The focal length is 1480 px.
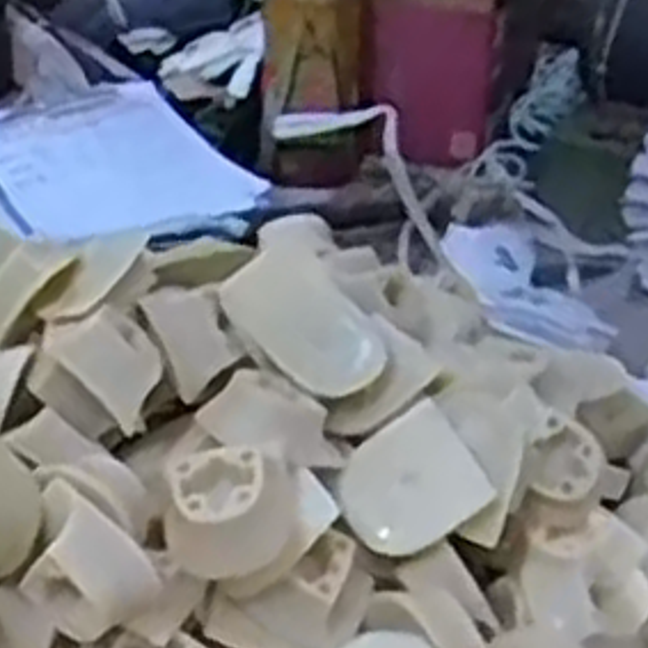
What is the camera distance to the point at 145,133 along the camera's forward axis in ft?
3.321

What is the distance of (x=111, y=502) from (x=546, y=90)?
2.417 ft

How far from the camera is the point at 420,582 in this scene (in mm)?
525

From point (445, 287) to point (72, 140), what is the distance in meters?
0.351

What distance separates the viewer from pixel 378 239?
902 mm

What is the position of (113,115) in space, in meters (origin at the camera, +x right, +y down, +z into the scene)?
(-0.145, -0.144, 1.014)

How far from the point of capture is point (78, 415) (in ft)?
1.658

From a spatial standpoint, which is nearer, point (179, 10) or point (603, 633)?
point (603, 633)

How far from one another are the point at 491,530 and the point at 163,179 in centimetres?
50.5

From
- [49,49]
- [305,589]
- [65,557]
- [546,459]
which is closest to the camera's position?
[65,557]

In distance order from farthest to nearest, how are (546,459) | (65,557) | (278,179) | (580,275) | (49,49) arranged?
(49,49) → (278,179) → (580,275) → (546,459) → (65,557)

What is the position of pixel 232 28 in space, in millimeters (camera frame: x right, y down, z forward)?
(-70, -225, 1120)

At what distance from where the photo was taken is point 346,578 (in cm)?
51.5

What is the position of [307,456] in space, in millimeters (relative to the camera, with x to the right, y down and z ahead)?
(-6, 46, 518)

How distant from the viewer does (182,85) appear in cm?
106.7

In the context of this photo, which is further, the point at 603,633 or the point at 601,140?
the point at 601,140

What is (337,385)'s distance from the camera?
0.538 meters

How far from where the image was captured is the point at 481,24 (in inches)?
37.34

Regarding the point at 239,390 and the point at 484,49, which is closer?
the point at 239,390

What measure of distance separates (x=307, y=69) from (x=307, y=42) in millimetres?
19

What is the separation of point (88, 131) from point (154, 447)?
50.9 centimetres

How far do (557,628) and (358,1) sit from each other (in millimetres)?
559

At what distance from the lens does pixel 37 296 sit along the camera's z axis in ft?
1.779
